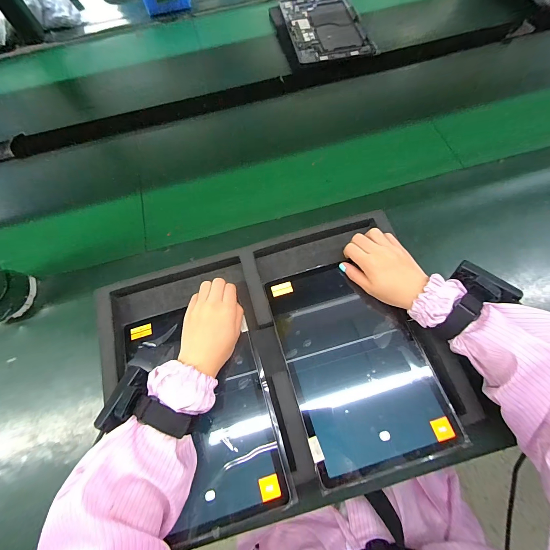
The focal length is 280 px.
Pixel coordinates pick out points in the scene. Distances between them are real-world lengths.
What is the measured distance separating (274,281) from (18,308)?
0.374 metres

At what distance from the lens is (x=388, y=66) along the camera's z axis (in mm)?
630

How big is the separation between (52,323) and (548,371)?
0.623m

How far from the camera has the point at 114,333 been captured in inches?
15.07

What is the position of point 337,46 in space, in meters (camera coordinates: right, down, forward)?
(0.139, -0.505, 0.626)

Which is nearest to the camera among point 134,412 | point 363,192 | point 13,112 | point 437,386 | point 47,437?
point 134,412

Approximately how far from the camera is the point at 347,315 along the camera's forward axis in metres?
0.386

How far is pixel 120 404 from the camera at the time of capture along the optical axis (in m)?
0.307

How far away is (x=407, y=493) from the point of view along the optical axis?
397mm

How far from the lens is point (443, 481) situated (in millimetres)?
446

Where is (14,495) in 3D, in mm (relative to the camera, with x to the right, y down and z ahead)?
(-322, 272, 351)

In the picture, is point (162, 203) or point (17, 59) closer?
point (162, 203)

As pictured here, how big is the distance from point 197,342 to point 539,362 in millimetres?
345

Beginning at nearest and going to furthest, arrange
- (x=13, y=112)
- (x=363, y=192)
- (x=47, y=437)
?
(x=47, y=437) < (x=363, y=192) < (x=13, y=112)

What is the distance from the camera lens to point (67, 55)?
0.753 meters

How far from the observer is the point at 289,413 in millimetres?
336

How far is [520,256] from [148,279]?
56.0 cm

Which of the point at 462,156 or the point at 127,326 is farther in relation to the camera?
the point at 462,156

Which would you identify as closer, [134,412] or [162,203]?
[134,412]

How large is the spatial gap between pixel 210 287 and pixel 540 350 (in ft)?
1.158

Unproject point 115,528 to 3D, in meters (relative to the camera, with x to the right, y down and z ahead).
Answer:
(-0.134, 0.213, 0.238)

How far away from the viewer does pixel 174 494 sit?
0.896 feet

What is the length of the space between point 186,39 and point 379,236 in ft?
2.581
